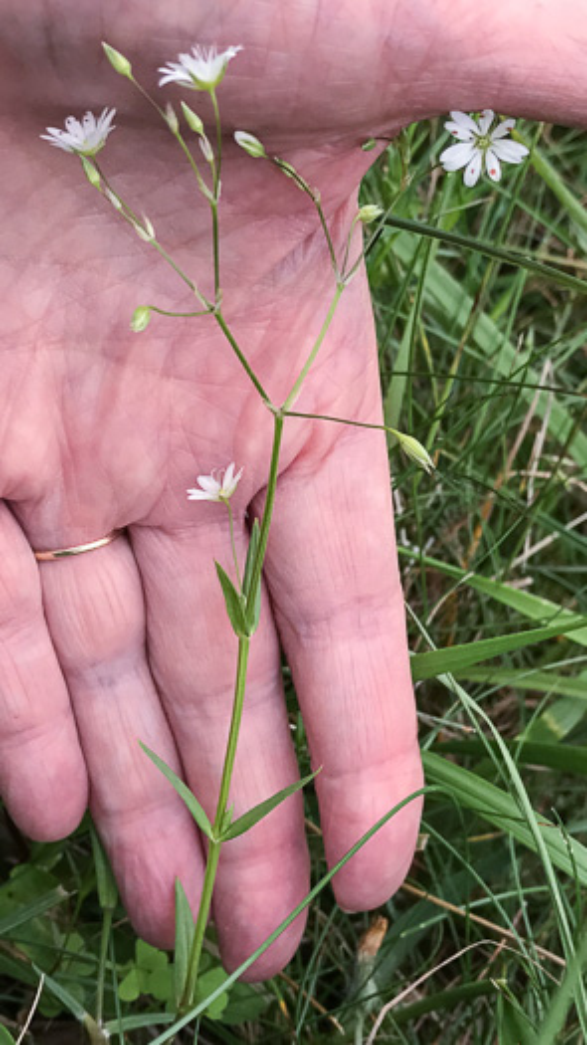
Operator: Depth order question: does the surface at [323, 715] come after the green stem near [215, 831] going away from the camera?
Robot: Yes.
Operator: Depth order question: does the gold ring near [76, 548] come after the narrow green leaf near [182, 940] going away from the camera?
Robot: Yes.
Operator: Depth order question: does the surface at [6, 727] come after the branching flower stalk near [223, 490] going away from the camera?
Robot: Yes.
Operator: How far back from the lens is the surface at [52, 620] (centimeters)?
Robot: Its depth is about 37.1 cm.
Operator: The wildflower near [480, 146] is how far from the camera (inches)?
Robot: Roughly 13.0 in.
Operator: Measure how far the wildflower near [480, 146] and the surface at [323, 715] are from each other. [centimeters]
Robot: Estimated: 10.8 cm.
